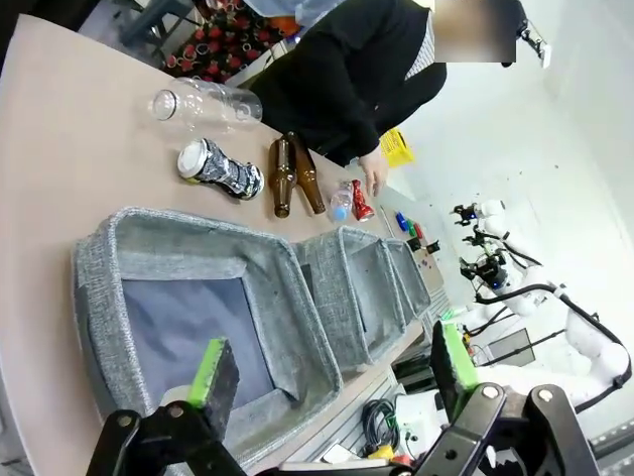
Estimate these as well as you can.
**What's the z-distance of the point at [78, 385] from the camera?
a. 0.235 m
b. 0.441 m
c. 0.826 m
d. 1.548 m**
a. 0.235 m

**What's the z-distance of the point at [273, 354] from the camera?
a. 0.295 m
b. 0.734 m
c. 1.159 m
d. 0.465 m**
d. 0.465 m

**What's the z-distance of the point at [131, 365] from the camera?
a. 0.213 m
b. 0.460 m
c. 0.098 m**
a. 0.213 m

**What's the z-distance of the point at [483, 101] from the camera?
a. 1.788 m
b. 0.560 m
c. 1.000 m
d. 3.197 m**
d. 3.197 m

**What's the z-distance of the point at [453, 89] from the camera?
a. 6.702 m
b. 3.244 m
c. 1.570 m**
b. 3.244 m

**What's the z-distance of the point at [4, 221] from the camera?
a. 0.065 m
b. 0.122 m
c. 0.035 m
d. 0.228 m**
d. 0.228 m

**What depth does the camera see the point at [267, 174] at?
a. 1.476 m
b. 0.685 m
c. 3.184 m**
b. 0.685 m

